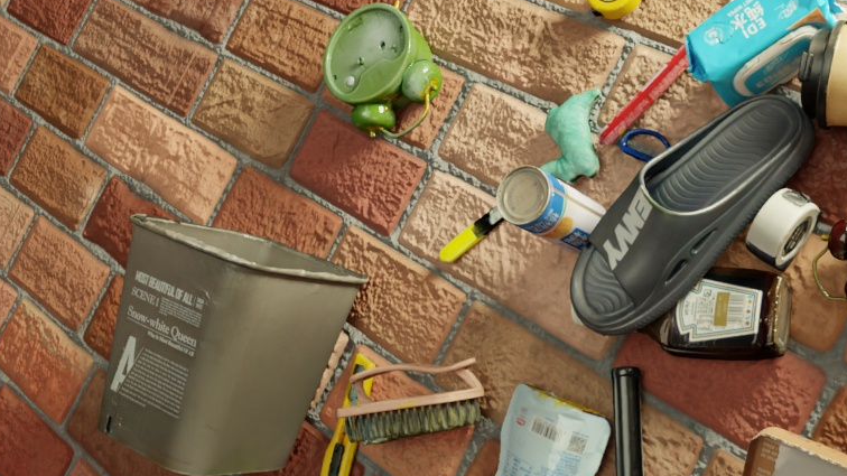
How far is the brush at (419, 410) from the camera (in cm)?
99.0
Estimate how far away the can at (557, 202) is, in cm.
92.9
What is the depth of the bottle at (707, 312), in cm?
90.2
